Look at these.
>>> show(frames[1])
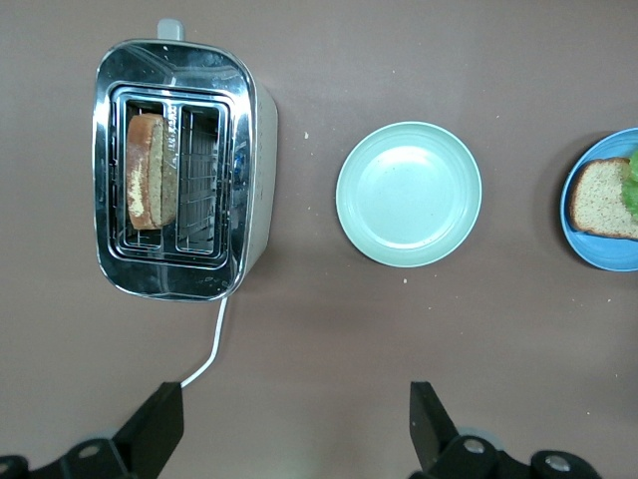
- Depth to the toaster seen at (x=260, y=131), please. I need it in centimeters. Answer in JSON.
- {"estimate_cm": 39.0}
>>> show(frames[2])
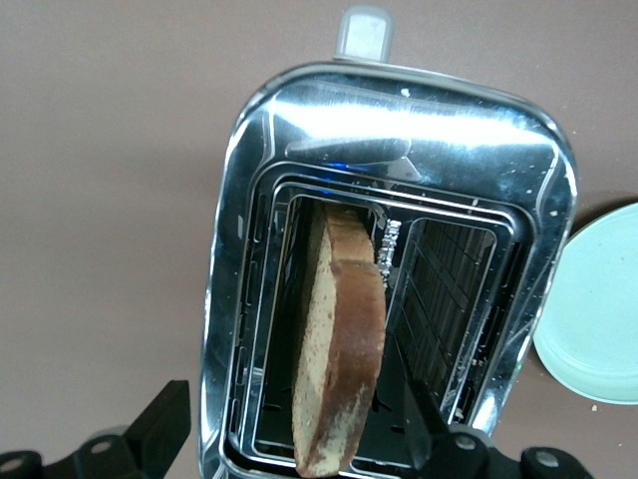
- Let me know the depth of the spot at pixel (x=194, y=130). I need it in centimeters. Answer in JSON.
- {"estimate_cm": 33.1}
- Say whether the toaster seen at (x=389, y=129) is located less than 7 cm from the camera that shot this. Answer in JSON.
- {"estimate": false}
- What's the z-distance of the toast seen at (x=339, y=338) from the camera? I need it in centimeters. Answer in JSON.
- {"estimate_cm": 13.0}
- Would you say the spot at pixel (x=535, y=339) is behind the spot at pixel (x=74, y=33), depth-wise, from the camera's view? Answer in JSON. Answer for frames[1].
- {"estimate": true}
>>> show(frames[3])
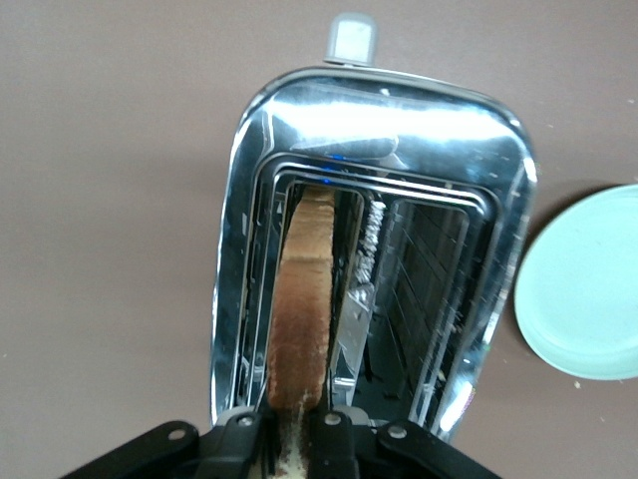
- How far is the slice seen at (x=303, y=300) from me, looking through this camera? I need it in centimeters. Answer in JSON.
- {"estimate_cm": 11.8}
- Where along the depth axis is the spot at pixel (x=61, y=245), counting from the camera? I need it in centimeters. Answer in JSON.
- {"estimate_cm": 39.5}
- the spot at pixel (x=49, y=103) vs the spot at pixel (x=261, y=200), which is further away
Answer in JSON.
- {"estimate": "spot at pixel (x=49, y=103)"}
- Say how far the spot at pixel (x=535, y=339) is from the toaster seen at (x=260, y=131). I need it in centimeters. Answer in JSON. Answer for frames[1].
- {"estimate_cm": 51.6}
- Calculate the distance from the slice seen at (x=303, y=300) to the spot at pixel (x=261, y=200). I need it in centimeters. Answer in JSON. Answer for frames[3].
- {"estimate_cm": 8.3}
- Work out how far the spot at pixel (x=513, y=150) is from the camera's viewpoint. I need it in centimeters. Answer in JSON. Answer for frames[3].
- {"estimate_cm": 17.7}
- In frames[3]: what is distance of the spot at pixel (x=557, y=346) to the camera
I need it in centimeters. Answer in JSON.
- {"estimate_cm": 39.5}
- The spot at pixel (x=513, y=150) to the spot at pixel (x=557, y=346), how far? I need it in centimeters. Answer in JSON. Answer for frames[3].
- {"estimate_cm": 30.6}
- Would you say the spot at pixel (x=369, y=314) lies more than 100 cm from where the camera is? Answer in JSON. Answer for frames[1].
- {"estimate": false}
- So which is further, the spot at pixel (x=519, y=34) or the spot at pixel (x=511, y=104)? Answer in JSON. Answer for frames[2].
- {"estimate": "spot at pixel (x=519, y=34)"}
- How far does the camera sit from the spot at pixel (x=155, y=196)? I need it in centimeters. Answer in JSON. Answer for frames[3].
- {"estimate_cm": 37.6}
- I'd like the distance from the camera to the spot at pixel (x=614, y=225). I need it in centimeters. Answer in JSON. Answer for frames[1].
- {"estimate_cm": 53.7}
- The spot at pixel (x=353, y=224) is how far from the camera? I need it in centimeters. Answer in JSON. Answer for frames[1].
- {"estimate_cm": 54.5}
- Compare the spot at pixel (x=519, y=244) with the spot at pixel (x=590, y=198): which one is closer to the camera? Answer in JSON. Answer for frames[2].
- {"estimate": "spot at pixel (x=519, y=244)"}
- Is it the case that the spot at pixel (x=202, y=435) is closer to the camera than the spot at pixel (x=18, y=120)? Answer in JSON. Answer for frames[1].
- {"estimate": false}
